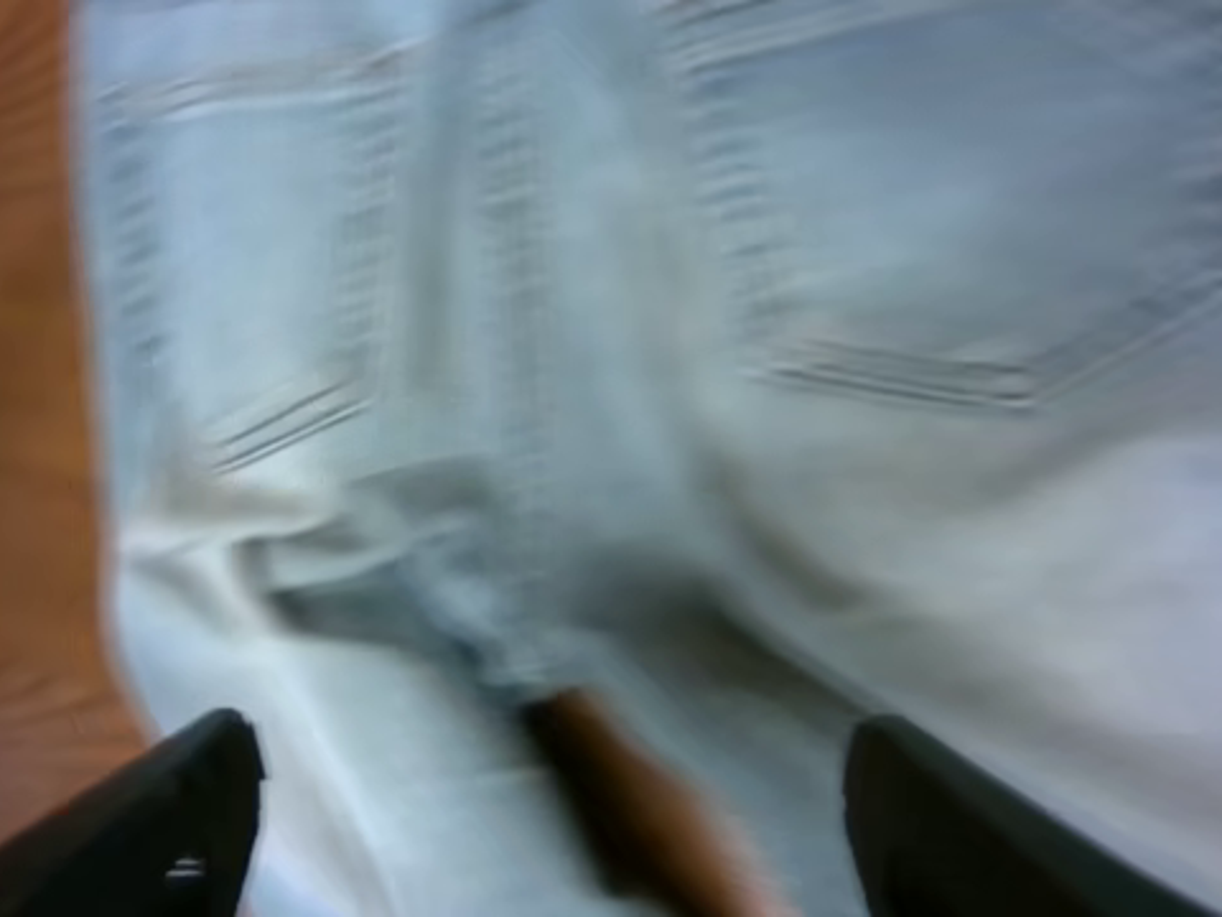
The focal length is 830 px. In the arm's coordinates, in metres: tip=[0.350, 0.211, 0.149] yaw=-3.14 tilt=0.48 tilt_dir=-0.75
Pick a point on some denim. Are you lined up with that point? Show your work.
Denim: at (737, 357)
Going straight down, the gripper lands at: (745, 524)
Error right in the picture ~ -0.004 m
Error up in the picture ~ 0.048 m
Picture right, in the arm's axes = (cos(yaw), sin(yaw)) = (cos(-3.14), sin(-3.14)) = (-1.000, -0.002)
Picture up, in the arm's axes = (-sin(yaw), cos(yaw)) = (0.002, -1.000)
Move = error right * picture right + error up * picture up = -0.004 * (-1.000, -0.002) + 0.048 * (0.002, -1.000) = (0.004, -0.048) m
Target = tip + move = (0.350, 0.211) + (0.004, -0.048) = (0.354, 0.163) m
Length of the move = sqrt(0.004**2 + (-0.048)**2) = 0.048 m
Lined up (within 0.02 m)? 0.048 >= 0.02, so no
